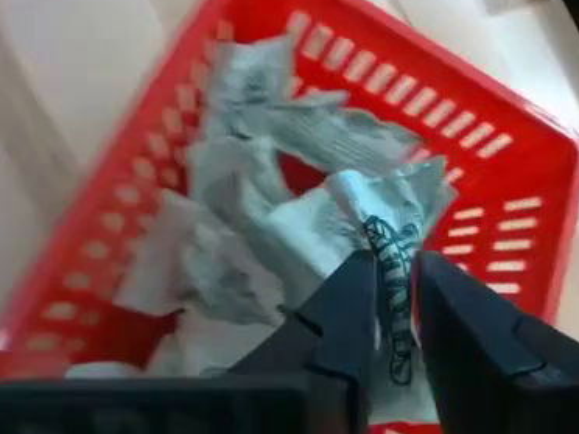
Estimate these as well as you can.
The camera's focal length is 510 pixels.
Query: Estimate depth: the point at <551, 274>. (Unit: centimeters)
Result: I'd estimate 12.8 cm.
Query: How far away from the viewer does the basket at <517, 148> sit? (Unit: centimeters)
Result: Depth: 14.6 cm.
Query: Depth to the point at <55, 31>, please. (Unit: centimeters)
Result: It's roughly 16.5 cm from the lens.
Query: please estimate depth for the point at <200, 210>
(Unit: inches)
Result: Close to 5.4 in.
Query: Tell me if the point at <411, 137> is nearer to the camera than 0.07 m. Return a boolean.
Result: False
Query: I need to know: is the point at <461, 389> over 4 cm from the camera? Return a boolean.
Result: True
